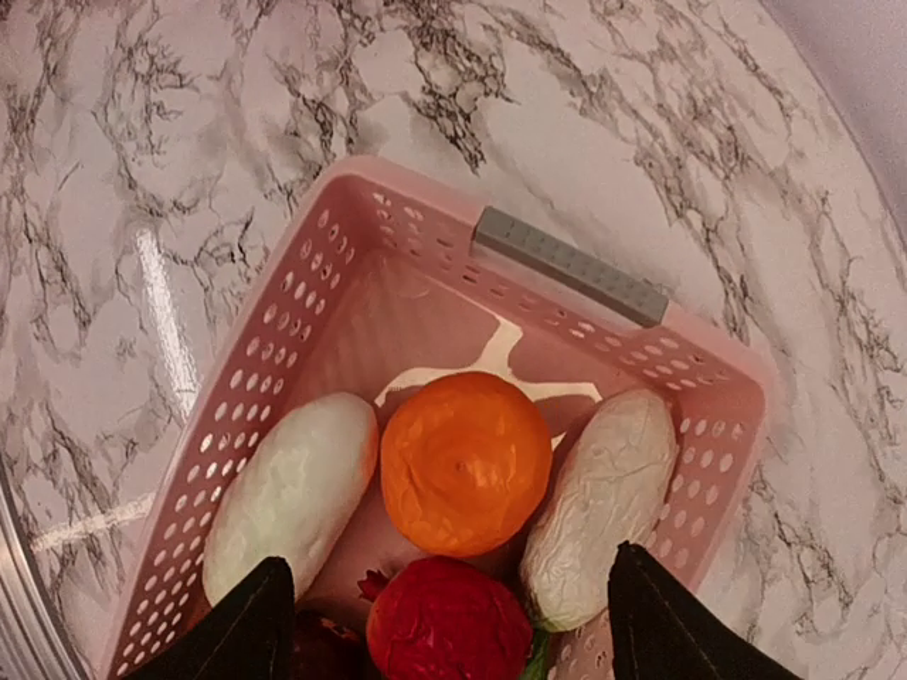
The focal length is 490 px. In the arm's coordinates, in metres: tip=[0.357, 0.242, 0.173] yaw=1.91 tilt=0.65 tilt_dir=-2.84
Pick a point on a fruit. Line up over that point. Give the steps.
Fruit: at (468, 445)
Going straight down, the gripper lands at: (439, 510)
Error right in the image ≈ 0.012 m
Error up in the image ≈ 0.026 m
Image right, in the arm's axes = (cos(yaw), sin(yaw)) = (cos(1.91), sin(1.91)) = (-0.333, 0.943)
Image up, in the arm's axes = (-sin(yaw), cos(yaw)) = (-0.943, -0.333)
Move = error right × image right + error up × image up = 0.012 × (-0.333, 0.943) + 0.026 × (-0.943, -0.333) = (-0.029, 0.003) m
Target = tip + move = (0.357, 0.242) + (-0.029, 0.003) = (0.328, 0.245) m
Length of the move = √((-0.029)² + 0.003²) = 0.029 m
Already lined up (within 0.02 m)? 0.029 ≥ 0.02, so no
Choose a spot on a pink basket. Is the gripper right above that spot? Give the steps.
Pink basket: at (398, 284)
Going straight down, the gripper lands at: (439, 510)
Error right in the image ≈ -0.019 m
Error up in the image ≈ 0.109 m
Image right, in the arm's axes = (cos(yaw), sin(yaw)) = (cos(1.91), sin(1.91)) = (-0.333, 0.943)
Image up, in the arm's axes = (-sin(yaw), cos(yaw)) = (-0.943, -0.333)
Move = error right × image right + error up × image up = -0.019 × (-0.333, 0.943) + 0.109 × (-0.943, -0.333) = (-0.096, -0.054) m
Target = tip + move = (0.357, 0.242) + (-0.096, -0.054) = (0.261, 0.188) m
Length of the move = √((-0.096)² + (-0.054)²) = 0.110 m
Lined up (within 0.02 m)? 0.110 ≥ 0.02, so no
